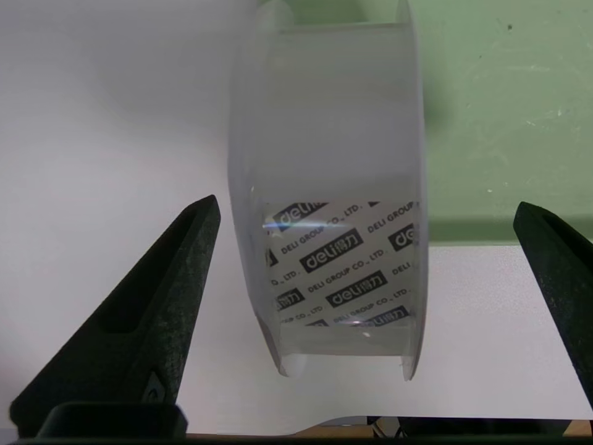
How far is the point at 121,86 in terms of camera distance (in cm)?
17.3

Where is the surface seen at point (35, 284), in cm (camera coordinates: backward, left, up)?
(-23.7, 14.6, -3.5)

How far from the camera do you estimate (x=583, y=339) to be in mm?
84

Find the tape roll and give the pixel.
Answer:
(329, 186)

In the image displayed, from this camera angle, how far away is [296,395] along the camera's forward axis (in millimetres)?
254

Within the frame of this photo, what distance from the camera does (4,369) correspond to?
0.916 feet

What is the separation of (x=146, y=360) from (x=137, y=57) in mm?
133

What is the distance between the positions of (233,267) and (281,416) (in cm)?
12.2

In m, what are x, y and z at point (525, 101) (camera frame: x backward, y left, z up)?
(-0.148, -0.090, 0.048)

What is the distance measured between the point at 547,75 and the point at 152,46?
15.4 cm

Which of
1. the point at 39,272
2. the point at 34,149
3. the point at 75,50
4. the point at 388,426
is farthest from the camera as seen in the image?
the point at 388,426

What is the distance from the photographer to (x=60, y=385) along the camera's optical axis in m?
0.07

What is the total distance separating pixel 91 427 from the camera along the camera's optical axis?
0.06 m

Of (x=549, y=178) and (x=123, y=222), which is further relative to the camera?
(x=123, y=222)

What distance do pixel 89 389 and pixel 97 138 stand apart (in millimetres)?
145

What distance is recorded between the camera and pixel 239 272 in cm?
21.2

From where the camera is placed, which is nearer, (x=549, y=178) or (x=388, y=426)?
(x=549, y=178)

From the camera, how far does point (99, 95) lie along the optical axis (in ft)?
0.58
